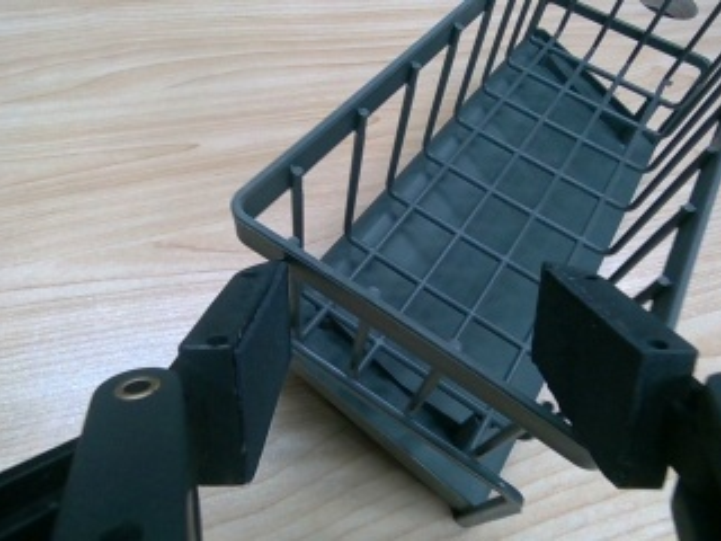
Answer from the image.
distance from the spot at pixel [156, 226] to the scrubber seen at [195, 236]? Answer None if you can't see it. None
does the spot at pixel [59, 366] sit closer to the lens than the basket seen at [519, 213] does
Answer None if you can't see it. yep
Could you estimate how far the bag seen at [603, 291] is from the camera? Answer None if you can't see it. None
